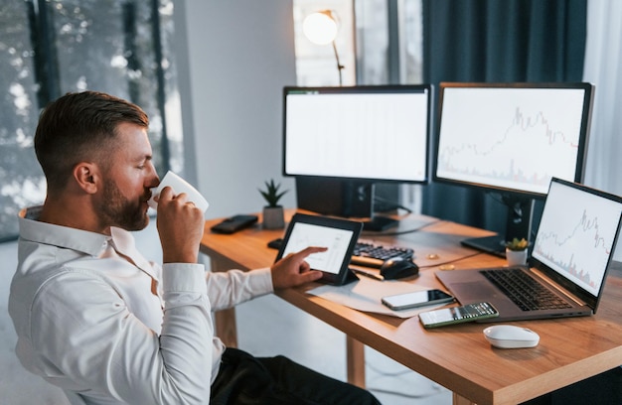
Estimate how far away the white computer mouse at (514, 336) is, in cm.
124.5
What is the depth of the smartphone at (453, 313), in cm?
138.3
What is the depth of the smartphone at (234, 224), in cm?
232.6
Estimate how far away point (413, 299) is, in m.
1.506
